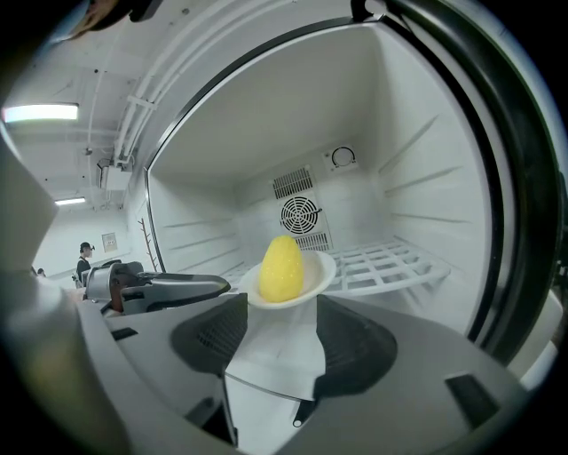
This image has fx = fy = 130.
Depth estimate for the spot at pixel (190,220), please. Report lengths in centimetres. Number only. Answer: 23.2
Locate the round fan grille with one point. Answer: (300,214)
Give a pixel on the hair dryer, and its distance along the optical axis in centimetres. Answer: not in this picture
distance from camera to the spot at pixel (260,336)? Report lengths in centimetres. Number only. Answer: 25.7
